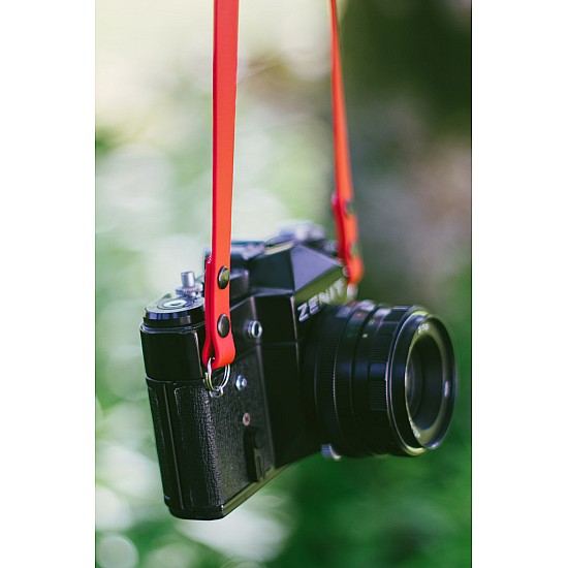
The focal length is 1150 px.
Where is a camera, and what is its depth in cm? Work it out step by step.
Location: (289, 374)
Edges: (153, 408), (447, 334)
Size in the image = sqrt((447 - 153)^2 + (408 - 334)^2) = 303 px
Physical size: about 12.1 cm
Distance from the camera = focal length * physical size / size in the image = 1150 * 12.1 / 303 = 45.9 cm
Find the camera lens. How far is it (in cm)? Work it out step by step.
Location: (380, 379)
Edges: (333, 307), (426, 449)
Size in the image = sqrt((426 - 333)^2 + (449 - 307)^2) = 170 px
Physical size: about 6.9 cm
Distance from the camera = focal length * physical size / size in the image = 1150 * 6.9 / 170 = 46.7 cm
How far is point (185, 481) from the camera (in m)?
0.429
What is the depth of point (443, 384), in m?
0.480
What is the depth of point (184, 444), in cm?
42.5
